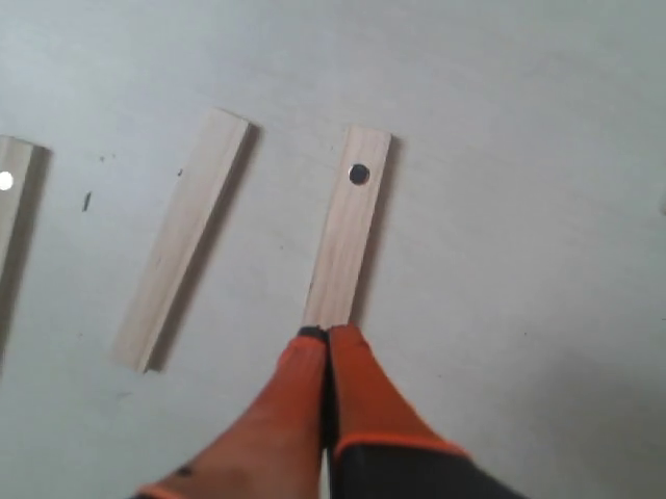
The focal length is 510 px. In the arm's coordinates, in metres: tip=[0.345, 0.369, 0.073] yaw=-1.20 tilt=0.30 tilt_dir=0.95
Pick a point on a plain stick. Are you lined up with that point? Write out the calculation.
Plain stick: pixel (181, 239)
Going straight down, the gripper lands at: (358, 295)
Error right in the picture ≈ -0.068 m
Error up in the picture ≈ 0.019 m
Picture right, in the arm's axes = (cos(yaw), sin(yaw)) = (cos(-1.20), sin(-1.20)) = (0.362, -0.932)
Picture up, in the arm's axes = (-sin(yaw), cos(yaw)) = (0.932, 0.362)
Move = error right × picture right + error up × picture up = -0.068 × (0.362, -0.932) + 0.019 × (0.932, 0.362) = (-0.007, 0.070) m
New position = tip + move = (0.345, 0.369) + (-0.007, 0.070) = (0.338, 0.439) m
Length of the move = √((-0.007)² + 0.070²) = 0.070 m
Lined up (within 0.02 m)? 0.070 ≥ 0.02, so no
